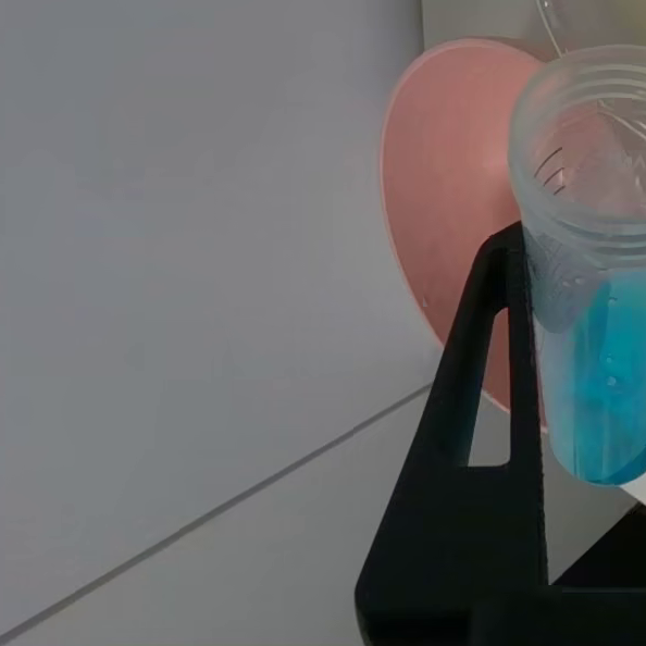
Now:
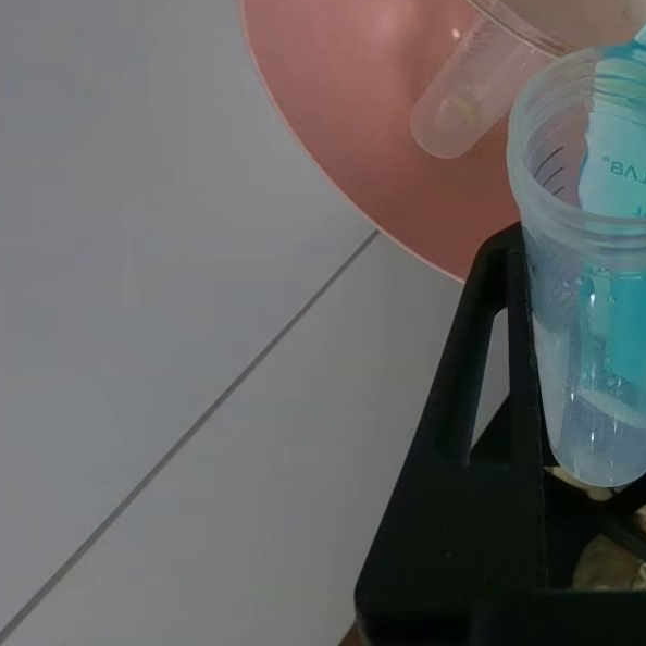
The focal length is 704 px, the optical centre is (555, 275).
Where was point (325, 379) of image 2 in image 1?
[342, 520]
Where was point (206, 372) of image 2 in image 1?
[236, 467]
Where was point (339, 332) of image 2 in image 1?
[371, 474]
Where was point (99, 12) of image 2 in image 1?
[272, 118]
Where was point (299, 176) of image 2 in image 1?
[382, 307]
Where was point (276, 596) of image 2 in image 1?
out of view
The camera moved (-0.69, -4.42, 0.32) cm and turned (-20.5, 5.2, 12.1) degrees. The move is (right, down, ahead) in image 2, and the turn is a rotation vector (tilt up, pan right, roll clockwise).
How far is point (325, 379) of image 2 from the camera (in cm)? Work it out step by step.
In image 1: (342, 520)
Lens distortion: small
With the camera's turn undone = (342, 520) rotated by (20.5, -5.2, -12.1) degrees = (316, 307)
Shift in y = 307 − 379 = -72 px
Pixels from centre = 307 − 275 = 32 px
Depth = (focal length × move down − pixels from centre × move ahead) ÷ shift = (704 × (-4.42) − 32 × 0.32) ÷ (-72) = (-3111.68 − 10.24) ÷ (-72) = -3121.92 ÷ (-72) = 43.4 cm
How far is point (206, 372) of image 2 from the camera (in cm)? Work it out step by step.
In image 1: (236, 467)
Lens distortion: small
With the camera's turn undone = (236, 467) rotated by (20.5, -5.2, -12.1) degrees = (195, 283)
Shift in y = 283 − 372 = -89 px
Pixels from centre = 283 − 275 = 8 px
Depth = (focal length × move down − pixels from centre × move ahead) ÷ shift = (704 × (-4.42) − 8 × 0.32) ÷ (-89) = (-3111.68 − 2.56) ÷ (-89) = -3114.24 ÷ (-89) = 35.0 cm
